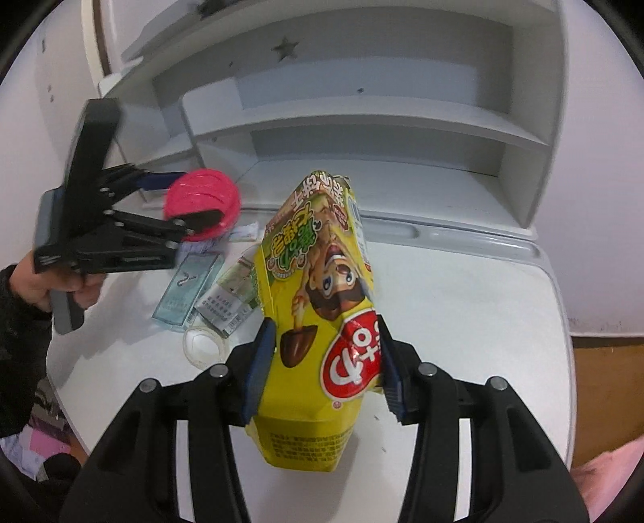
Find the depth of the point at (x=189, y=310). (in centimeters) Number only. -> 22.6
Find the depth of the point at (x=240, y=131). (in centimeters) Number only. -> 27.8
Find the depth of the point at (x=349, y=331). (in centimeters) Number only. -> 8.8
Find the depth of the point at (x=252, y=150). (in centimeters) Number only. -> 44.9
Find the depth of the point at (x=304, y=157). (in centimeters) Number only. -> 44.2
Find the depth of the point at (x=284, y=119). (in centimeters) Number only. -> 25.3
